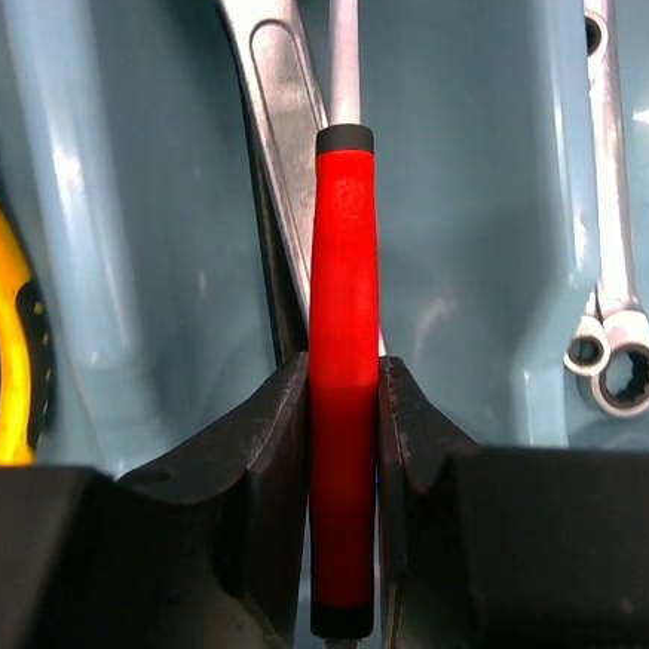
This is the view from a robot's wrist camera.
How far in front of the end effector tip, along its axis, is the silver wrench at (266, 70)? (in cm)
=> 7.3
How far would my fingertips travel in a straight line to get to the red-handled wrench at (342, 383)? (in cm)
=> 2.4
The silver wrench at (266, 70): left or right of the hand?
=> left
